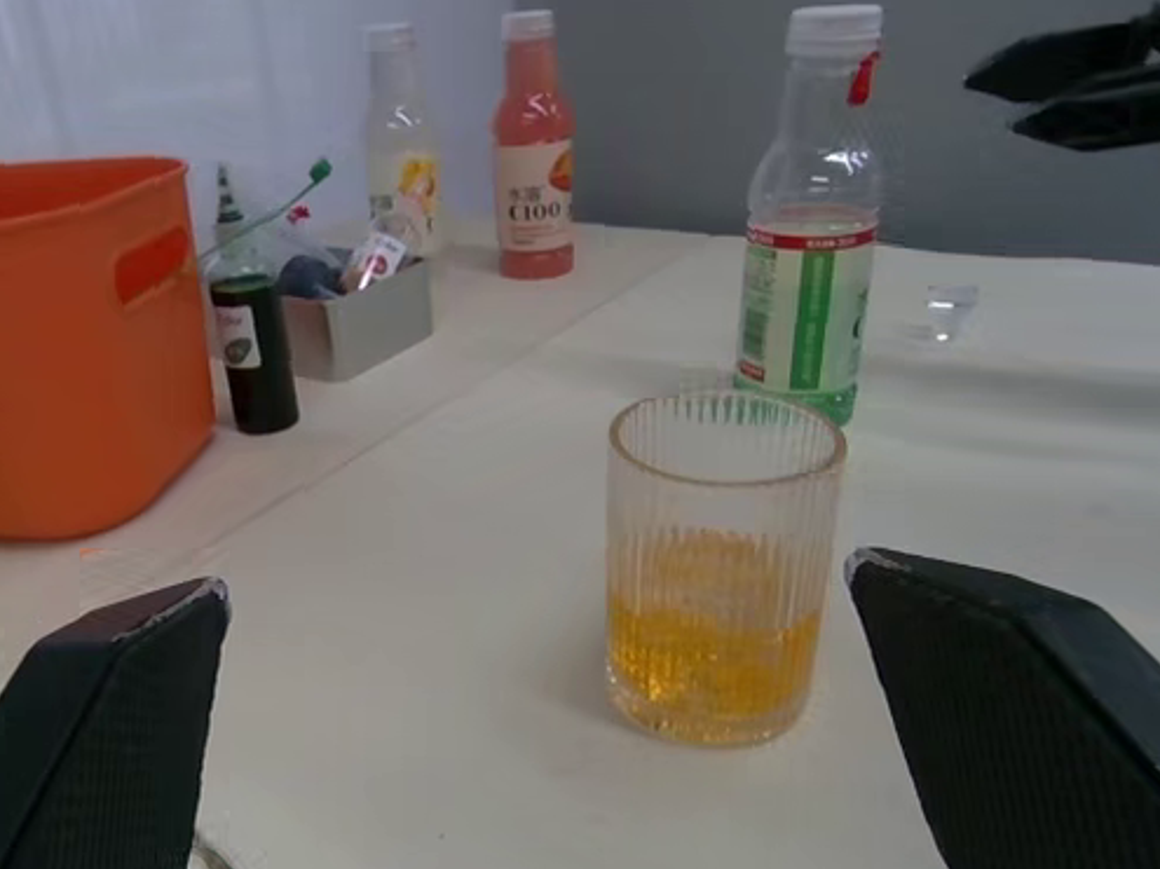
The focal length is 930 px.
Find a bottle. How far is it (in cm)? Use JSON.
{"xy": [816, 183], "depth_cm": 42.0}
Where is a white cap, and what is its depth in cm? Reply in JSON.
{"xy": [821, 31], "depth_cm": 40.1}
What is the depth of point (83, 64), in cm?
84.5
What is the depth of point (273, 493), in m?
0.463
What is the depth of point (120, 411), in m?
0.414
